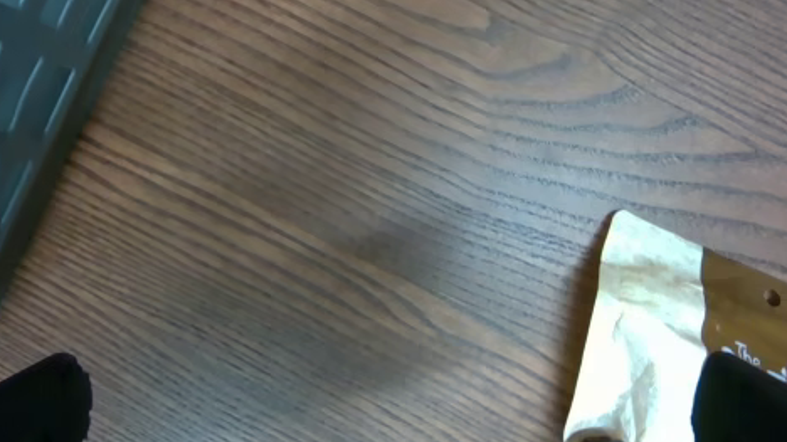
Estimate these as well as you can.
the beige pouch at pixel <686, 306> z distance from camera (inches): 8.9
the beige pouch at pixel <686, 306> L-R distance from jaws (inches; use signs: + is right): +5.0
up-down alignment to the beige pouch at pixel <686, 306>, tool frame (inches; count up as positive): -2.7
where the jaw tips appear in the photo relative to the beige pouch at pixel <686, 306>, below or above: below
